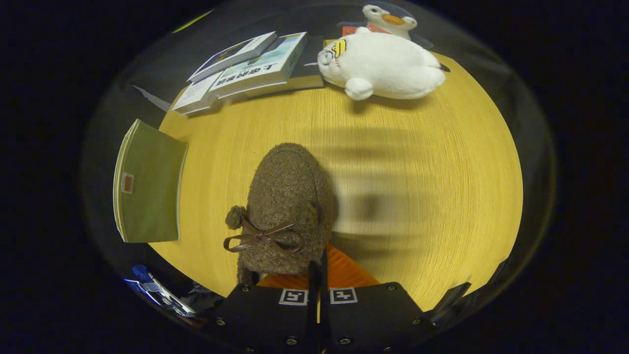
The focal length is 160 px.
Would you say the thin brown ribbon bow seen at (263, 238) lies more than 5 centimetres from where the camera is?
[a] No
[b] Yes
[b]
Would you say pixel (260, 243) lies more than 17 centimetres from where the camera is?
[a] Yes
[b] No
[b]
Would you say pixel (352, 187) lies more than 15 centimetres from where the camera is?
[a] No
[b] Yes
[b]
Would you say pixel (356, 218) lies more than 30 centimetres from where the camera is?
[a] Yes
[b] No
[b]
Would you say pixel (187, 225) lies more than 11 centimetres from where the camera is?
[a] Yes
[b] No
[a]
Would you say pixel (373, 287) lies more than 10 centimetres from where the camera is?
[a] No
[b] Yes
[a]
